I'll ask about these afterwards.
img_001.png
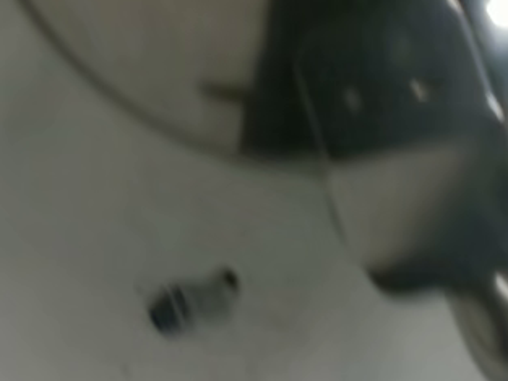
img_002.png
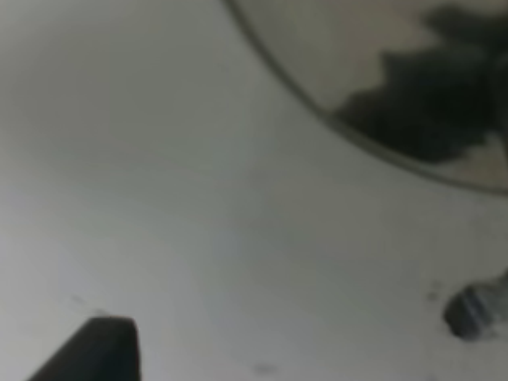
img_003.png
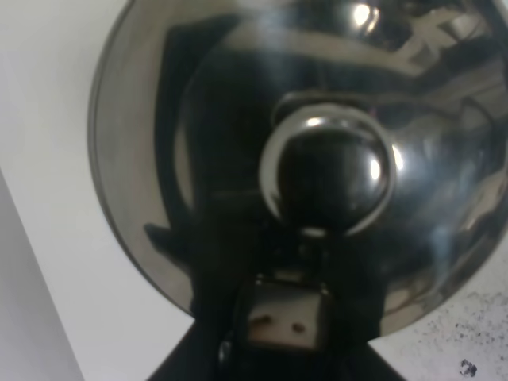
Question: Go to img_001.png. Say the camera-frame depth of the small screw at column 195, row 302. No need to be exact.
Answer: 20 cm

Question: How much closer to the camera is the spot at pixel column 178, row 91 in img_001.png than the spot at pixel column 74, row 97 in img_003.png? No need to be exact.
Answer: 7 cm

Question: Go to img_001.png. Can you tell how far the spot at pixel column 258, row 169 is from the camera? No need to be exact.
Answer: 19 cm

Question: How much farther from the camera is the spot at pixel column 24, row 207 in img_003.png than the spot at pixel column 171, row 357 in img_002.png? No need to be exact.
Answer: 10 cm

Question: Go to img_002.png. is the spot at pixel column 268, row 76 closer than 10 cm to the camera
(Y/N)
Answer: N

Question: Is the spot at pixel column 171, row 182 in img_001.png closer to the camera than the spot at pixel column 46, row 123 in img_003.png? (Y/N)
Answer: Y

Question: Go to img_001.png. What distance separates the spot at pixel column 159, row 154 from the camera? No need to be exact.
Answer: 20 cm

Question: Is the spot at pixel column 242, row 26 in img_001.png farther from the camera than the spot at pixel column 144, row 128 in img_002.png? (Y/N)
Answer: N

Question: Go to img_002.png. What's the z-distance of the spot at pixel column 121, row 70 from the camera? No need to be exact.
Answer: 22 cm

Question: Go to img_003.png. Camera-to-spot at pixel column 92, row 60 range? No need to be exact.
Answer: 24 cm

